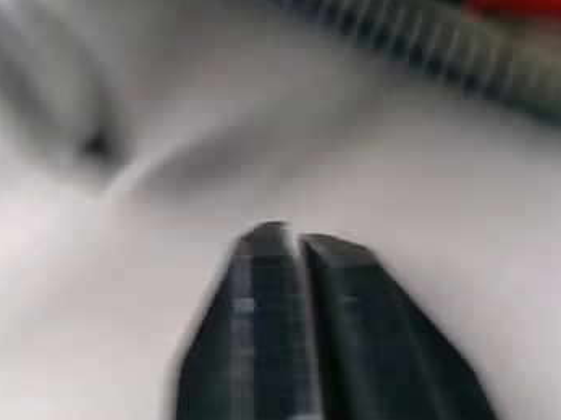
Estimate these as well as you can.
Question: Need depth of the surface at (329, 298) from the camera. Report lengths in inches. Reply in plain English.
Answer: The depth is 3.0 inches.

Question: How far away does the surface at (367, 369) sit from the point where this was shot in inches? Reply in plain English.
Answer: It's roughly 2.7 inches from the lens.

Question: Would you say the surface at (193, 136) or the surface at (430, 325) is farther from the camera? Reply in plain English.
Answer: The surface at (193, 136) is the more distant one.

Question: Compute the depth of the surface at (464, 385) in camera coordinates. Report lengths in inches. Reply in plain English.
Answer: Depth: 2.7 inches.

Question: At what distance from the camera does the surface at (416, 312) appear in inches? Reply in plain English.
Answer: 2.9 inches.

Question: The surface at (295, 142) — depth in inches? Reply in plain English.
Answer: Approximately 4.3 inches.

